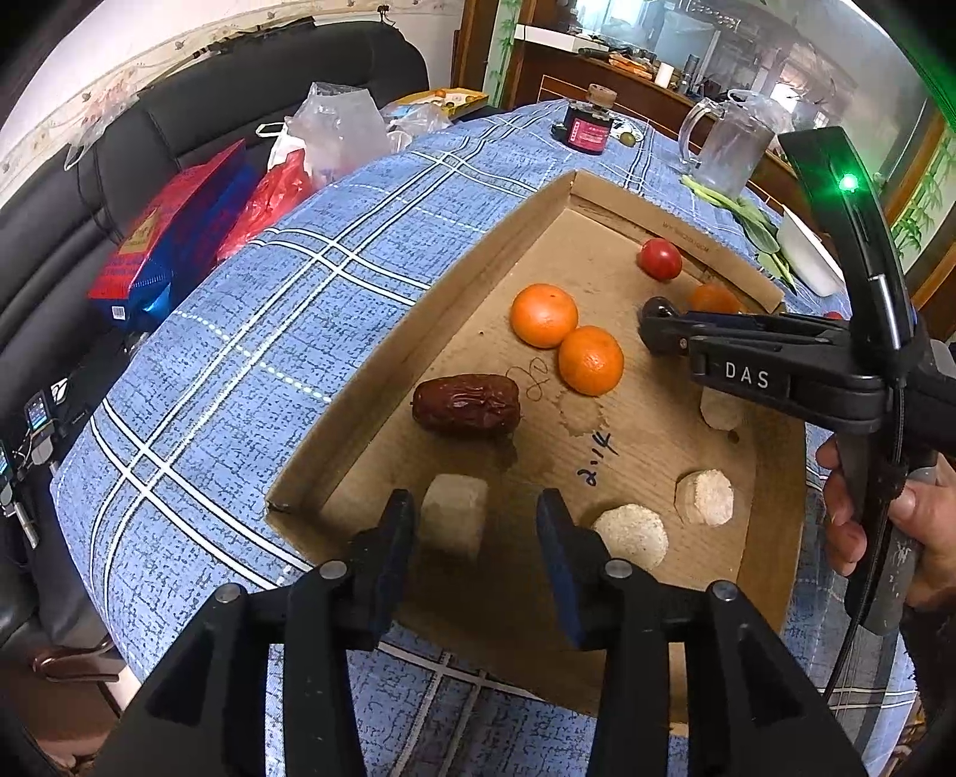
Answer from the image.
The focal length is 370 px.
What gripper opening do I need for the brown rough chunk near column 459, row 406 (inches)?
Roughly 1.0 inches
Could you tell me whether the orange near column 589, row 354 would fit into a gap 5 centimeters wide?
Yep
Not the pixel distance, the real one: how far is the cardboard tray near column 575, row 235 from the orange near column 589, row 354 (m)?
Roughly 0.139 meters
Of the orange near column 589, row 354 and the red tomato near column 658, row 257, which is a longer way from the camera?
The red tomato
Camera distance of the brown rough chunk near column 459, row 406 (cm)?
Roughly 14.3 centimeters
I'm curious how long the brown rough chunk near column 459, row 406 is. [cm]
Roughly 4.3 centimeters
